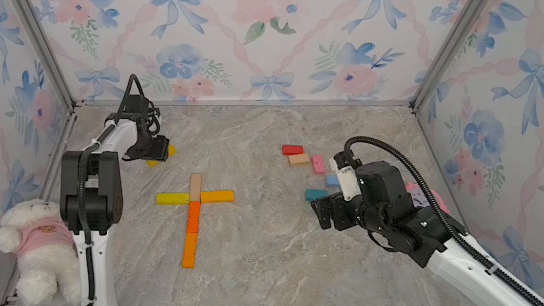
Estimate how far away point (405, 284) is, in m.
0.860
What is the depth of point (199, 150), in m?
1.108
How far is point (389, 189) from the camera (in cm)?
57.4
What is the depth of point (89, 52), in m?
1.108
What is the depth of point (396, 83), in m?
1.210
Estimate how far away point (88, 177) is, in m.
0.653
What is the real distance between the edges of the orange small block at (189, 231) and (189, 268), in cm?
8.9
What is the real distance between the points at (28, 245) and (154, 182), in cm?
34.7
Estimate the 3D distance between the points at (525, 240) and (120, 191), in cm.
89.8
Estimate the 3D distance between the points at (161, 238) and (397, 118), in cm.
84.0
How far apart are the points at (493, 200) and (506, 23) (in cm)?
43.6
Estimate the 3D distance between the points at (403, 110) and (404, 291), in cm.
61.2
